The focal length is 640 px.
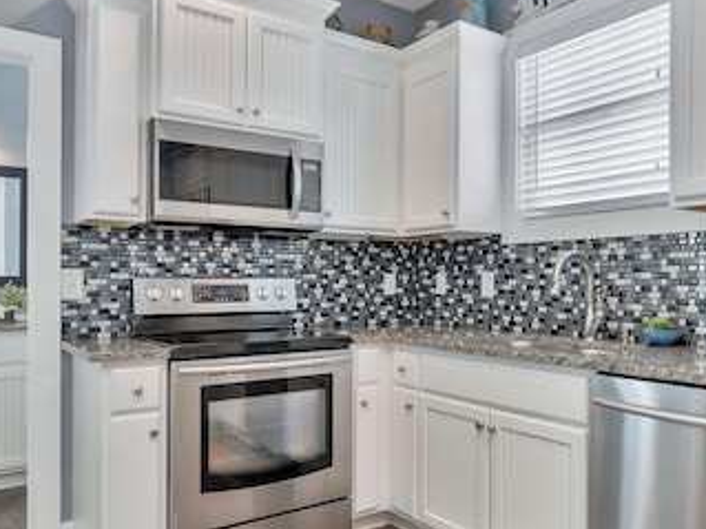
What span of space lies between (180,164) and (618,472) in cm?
201

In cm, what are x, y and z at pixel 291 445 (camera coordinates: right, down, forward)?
(-25, 75, 260)

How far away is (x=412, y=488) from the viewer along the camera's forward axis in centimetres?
273

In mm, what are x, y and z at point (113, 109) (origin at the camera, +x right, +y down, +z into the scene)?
(-924, -591, 2706)

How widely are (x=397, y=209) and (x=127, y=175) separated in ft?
4.35

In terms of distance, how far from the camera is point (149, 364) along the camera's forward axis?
7.80ft

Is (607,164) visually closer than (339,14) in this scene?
Yes

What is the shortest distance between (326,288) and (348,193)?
528 millimetres

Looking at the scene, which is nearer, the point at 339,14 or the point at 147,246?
the point at 147,246

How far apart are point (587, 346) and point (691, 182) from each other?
0.70m

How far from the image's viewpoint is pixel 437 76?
323 centimetres

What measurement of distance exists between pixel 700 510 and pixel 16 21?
3023mm

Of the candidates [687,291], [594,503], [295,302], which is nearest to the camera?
[594,503]

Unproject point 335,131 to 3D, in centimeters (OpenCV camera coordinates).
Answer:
(-7, -64, 327)

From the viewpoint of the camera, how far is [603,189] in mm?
2711

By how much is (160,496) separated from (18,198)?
8.43ft

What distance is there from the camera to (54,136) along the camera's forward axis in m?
2.81

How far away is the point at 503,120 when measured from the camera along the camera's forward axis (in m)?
3.19

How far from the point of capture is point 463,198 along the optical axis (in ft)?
10.0

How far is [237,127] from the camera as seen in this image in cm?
286

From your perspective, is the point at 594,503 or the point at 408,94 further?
the point at 408,94

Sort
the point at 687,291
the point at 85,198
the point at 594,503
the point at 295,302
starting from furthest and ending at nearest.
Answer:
the point at 295,302, the point at 85,198, the point at 687,291, the point at 594,503

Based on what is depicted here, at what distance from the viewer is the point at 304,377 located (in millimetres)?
2635
